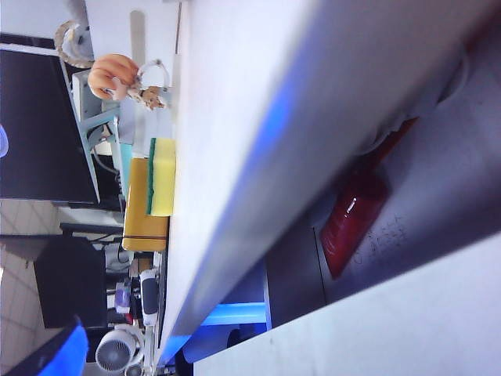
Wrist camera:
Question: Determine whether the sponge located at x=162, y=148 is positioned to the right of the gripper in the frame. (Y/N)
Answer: N

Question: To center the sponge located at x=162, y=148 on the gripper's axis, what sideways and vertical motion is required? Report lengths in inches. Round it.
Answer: Shift 5 in left and 4 in down.

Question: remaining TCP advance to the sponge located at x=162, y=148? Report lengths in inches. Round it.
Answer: 14 in along the approach axis.

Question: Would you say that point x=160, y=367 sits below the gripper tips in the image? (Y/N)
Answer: Y.

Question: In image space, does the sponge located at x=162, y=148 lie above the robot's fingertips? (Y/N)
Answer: Y.

